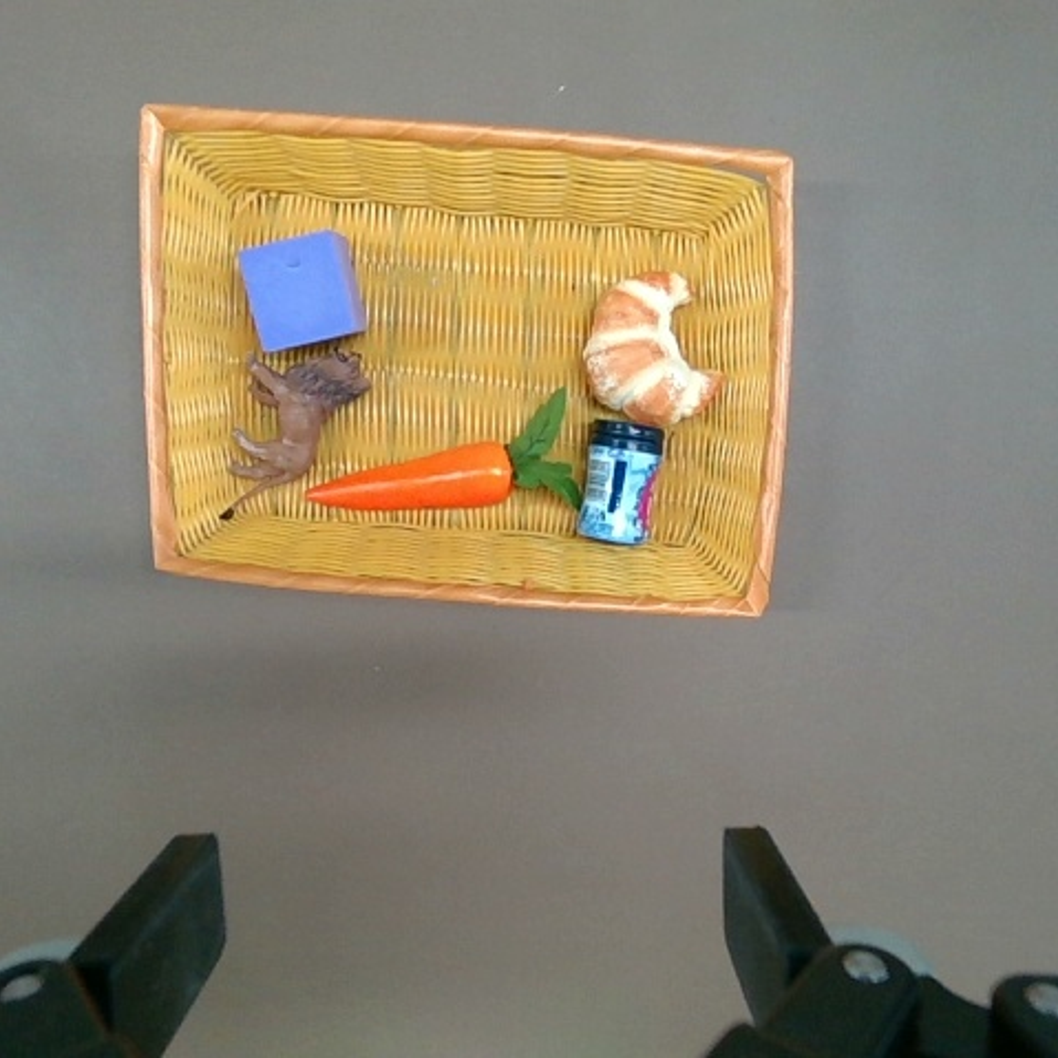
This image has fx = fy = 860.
[request] If the purple cube @ (x=299, y=279) tows the croissant behind it, which way is the pair heading in the image, right or left?
1) left
2) right
[reply] 1
[request] Would recording the width of the purple cube @ (x=299, y=279) in place of the width of the yellow basket @ (x=491, y=235) underestimate or overestimate the true width of the yellow basket @ (x=491, y=235)?
1) overestimate
2) underestimate
[reply] 2
[request] Which object has less sideways clearance from the picture's left border, the purple cube @ (x=299, y=279) or the croissant?
1) the croissant
2) the purple cube
[reply] 2
[request] If a gripper can open just wide enough to grasp the yellow basket @ (x=491, y=235), can it open wide enough to grasp the purple cube @ (x=299, y=279)?
1) no
2) yes
[reply] 2
